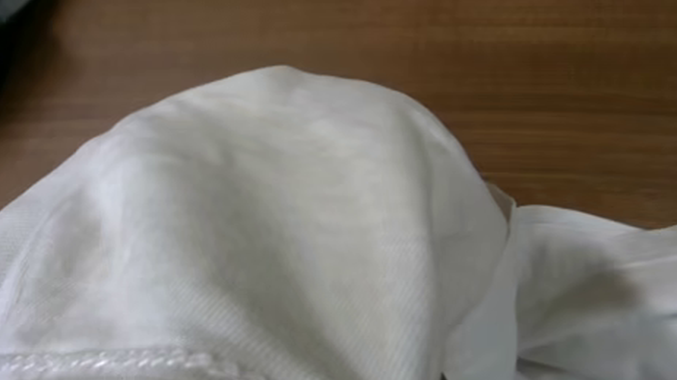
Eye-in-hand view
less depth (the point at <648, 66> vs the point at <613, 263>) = point at <613, 263>
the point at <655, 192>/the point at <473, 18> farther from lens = point at <473, 18>
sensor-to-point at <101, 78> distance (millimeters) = 377
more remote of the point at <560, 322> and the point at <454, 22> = point at <454, 22>
